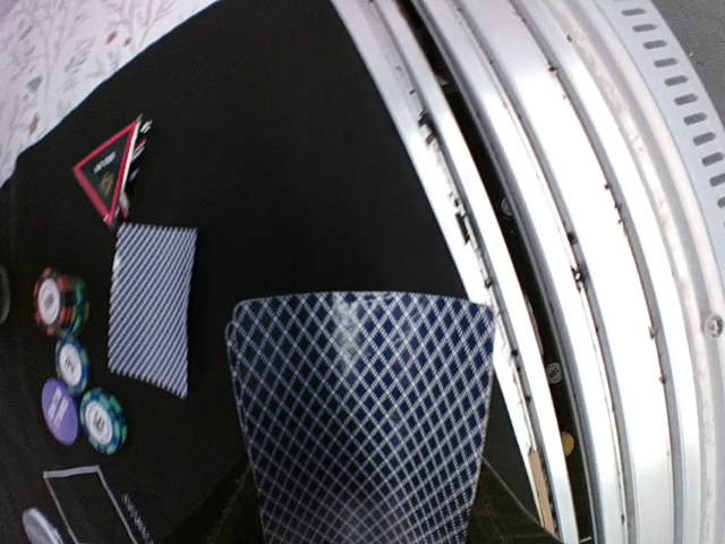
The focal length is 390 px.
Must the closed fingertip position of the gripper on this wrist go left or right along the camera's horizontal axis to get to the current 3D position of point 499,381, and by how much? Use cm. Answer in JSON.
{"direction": "right", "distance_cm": 5.8}

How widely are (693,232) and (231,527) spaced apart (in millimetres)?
203

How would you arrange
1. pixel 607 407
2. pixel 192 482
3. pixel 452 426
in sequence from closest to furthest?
pixel 452 426 < pixel 607 407 < pixel 192 482

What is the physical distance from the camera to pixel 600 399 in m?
0.140

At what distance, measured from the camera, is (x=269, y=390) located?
72 mm

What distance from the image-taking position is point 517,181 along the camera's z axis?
15.2cm

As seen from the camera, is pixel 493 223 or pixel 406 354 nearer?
pixel 406 354

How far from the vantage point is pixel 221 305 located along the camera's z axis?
179 millimetres

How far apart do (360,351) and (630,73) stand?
0.187m

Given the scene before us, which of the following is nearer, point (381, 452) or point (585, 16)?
point (381, 452)

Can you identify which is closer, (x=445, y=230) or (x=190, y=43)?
(x=445, y=230)

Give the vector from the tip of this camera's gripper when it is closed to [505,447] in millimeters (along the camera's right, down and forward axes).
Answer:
(63, 26, 53)

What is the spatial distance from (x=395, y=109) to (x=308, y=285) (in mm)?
89

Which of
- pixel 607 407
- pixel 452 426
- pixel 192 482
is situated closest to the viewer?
pixel 452 426

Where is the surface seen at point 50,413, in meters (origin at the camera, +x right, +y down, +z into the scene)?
(-0.225, 0.106, 0.206)

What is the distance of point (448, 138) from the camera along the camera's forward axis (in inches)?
6.35

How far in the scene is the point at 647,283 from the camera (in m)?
0.138

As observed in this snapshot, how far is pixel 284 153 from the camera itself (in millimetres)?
175

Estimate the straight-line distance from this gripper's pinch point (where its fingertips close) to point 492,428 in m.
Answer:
0.081

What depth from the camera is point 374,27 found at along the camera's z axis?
170 millimetres

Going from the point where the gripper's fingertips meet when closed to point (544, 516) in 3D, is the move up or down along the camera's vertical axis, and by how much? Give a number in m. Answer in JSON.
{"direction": "down", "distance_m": 0.067}

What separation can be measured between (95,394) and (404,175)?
219 millimetres

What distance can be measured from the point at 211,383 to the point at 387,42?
0.627ft

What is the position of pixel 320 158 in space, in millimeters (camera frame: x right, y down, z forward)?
(-18, -50, 171)

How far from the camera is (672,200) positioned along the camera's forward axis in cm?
13.5

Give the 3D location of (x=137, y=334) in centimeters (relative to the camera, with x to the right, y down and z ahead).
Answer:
(-12.3, 3.7, 18.9)

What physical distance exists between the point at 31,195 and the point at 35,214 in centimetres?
2.0
